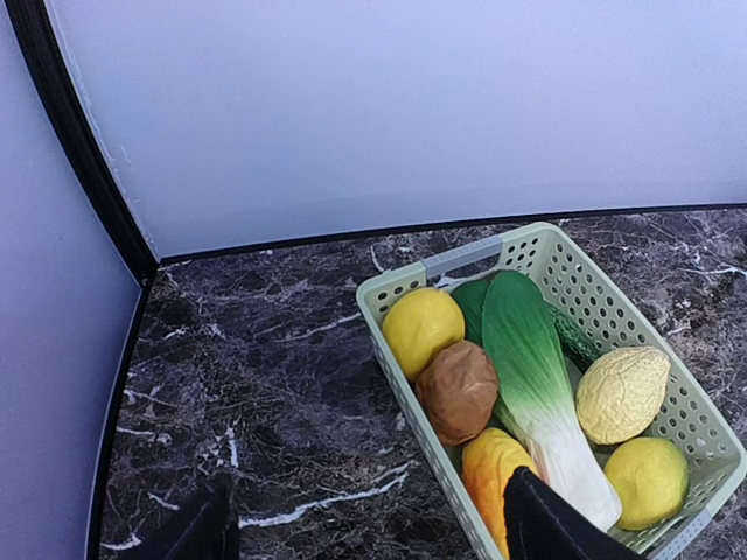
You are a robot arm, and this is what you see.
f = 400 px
If the brown potato is nudged a bit to the right in the camera view, does the horizontal gap between it and the lemon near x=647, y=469 shrink?
Answer:
yes
To slide the lemon to the nearest side edge of the photo, which way should it move, right or left?
Answer:
right
Suppose the picture is rotated 180 degrees. Which side of the gripper would the brown potato then be on, left or right?
Answer:
left
